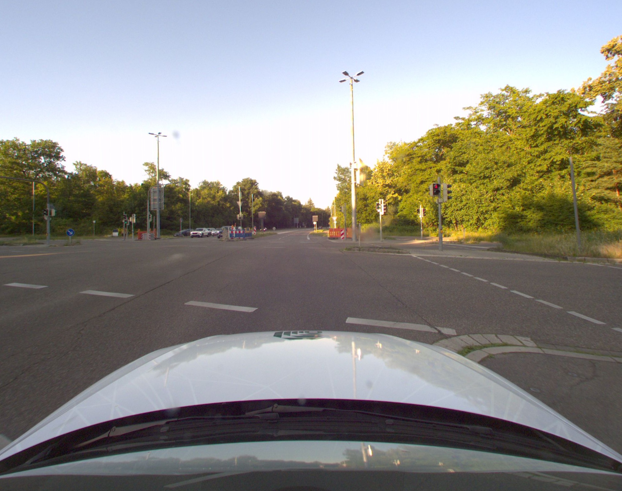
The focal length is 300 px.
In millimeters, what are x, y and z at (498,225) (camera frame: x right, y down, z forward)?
(19308, -2176, 31793)

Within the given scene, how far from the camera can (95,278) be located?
8.43 metres

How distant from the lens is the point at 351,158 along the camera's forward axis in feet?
82.9

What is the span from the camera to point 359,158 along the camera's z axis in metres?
24.4

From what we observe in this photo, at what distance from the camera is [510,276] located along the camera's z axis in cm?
784

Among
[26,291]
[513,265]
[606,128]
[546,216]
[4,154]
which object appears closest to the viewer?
[26,291]

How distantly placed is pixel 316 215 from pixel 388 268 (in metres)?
55.0

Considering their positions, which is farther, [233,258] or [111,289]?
[233,258]

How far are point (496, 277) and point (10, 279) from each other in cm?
1347

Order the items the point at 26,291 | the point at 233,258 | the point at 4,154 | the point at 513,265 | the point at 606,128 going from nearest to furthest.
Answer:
1. the point at 26,291
2. the point at 513,265
3. the point at 233,258
4. the point at 606,128
5. the point at 4,154

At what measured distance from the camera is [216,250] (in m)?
16.5

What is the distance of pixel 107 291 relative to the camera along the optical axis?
6.70 metres

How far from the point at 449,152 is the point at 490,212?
1352cm

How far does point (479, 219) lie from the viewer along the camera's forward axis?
110ft

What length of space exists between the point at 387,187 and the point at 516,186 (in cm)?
2394

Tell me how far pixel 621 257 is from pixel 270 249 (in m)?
13.8

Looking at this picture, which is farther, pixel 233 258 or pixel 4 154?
pixel 4 154

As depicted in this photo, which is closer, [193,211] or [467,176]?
[467,176]

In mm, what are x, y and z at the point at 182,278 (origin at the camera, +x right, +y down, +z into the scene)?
(-3645, 903, 8302)

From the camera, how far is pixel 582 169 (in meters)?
33.7

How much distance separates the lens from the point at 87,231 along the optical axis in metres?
49.9

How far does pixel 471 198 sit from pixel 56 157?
7326 centimetres

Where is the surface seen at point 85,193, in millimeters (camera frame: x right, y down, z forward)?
(-49132, -11008, 61078)
